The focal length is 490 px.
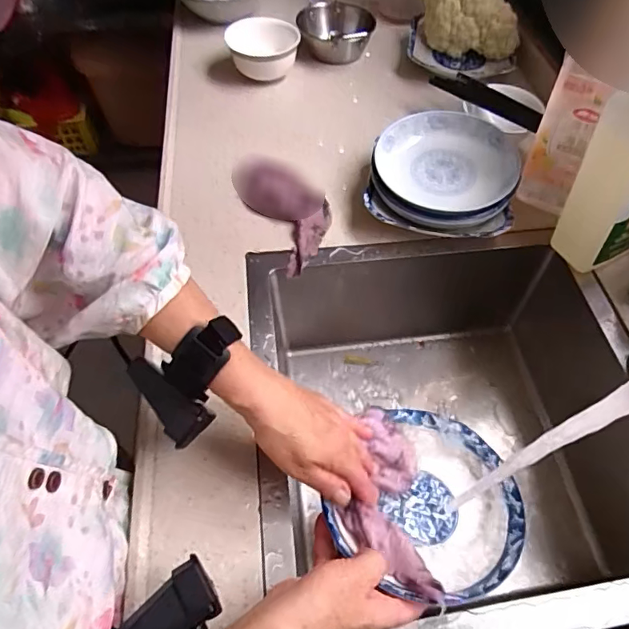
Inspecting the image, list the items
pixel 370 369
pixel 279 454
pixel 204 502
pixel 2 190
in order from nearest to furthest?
pixel 2 190, pixel 279 454, pixel 204 502, pixel 370 369

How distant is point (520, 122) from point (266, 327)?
442mm

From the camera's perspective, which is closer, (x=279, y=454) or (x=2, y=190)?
(x=2, y=190)

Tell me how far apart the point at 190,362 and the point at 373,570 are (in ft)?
0.68

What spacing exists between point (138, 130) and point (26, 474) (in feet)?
5.04

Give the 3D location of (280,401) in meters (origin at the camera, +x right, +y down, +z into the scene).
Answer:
(-0.025, 0.067, 0.378)

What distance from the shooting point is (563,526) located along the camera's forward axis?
1.844 ft

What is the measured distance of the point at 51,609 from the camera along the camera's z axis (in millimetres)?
261

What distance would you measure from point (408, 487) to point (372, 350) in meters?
0.28

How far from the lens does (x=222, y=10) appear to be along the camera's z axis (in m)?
0.83

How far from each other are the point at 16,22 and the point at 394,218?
4.731 ft

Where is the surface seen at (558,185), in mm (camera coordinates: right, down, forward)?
(309, -164, 600)

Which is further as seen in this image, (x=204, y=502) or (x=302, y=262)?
(x=302, y=262)

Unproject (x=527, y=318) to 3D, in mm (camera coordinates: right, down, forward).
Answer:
(346, 7, 771)

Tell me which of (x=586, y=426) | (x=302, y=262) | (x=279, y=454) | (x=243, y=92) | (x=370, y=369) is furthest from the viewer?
(x=243, y=92)

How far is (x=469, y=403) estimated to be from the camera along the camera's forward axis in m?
0.68

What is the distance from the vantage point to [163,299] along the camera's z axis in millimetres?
363

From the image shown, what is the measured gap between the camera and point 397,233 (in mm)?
602

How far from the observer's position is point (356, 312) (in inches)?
26.96

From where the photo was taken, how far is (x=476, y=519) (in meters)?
0.45

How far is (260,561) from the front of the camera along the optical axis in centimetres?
39.8

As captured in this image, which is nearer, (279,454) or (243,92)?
(279,454)

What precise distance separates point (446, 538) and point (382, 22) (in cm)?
88.9
